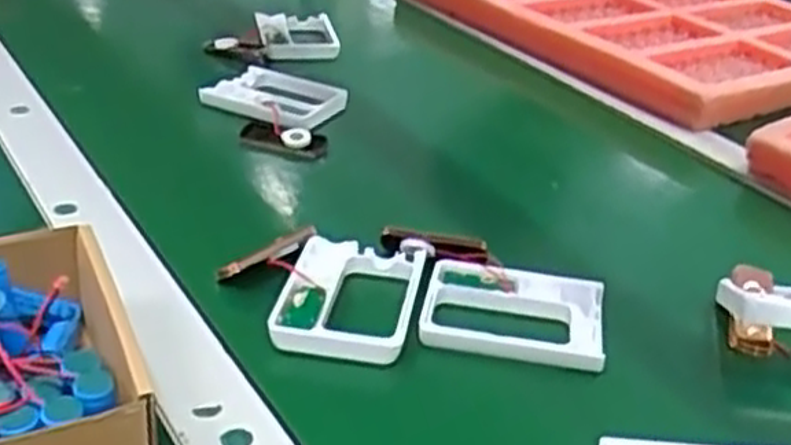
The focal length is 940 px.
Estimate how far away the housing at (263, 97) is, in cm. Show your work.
Edge pixels: (198, 92), (348, 95)
Real span ≈ 11.6 cm
Span in the image = √((348 − 198)² + (95 − 92)²) = 150 px
Depth = focal length × real span / span in the image = 940 × 11.6 / 150 = 72.7 cm
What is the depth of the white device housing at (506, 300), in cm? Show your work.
Edge pixels: (422, 304), (603, 332)
Real span ≈ 9.8 cm
Span in the image = √((603 − 422)² + (332 − 304)²) = 183 px
Depth = focal length × real span / span in the image = 940 × 9.8 / 183 = 50.3 cm
